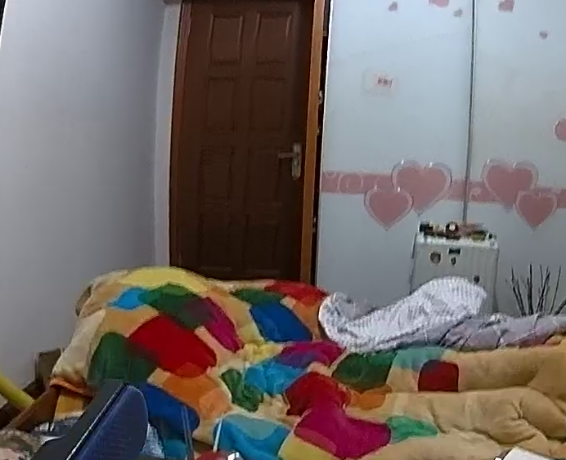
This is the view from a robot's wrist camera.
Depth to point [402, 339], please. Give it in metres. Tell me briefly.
The depth of point [402, 339] is 1.09 m.
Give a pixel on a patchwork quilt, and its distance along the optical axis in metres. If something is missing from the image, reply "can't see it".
[324, 370], 1.00 m
